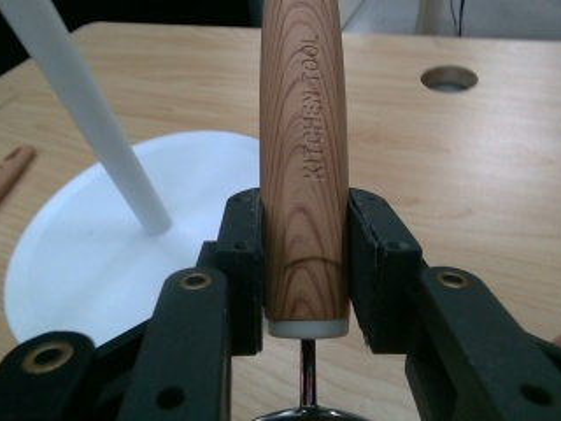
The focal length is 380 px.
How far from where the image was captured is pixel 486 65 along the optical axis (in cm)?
35.8

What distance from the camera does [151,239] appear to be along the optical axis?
256mm

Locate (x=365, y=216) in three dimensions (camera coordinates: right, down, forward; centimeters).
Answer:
(2.0, 0.1, 8.8)

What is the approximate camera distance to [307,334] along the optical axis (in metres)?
0.089

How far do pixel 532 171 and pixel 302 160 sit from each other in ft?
0.783

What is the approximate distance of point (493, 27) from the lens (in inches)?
71.78

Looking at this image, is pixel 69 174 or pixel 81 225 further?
pixel 69 174

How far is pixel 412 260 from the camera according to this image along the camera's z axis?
0.074 m

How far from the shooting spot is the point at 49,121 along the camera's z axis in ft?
1.329

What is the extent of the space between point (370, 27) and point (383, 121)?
1862mm

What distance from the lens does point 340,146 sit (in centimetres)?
9.9

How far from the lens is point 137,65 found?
1.535 ft

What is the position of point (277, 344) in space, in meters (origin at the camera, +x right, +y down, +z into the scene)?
(-0.001, 0.072, 0.205)

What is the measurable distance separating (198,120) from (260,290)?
31.1cm

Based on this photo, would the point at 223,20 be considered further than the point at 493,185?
Yes

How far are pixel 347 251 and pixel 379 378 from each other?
120mm
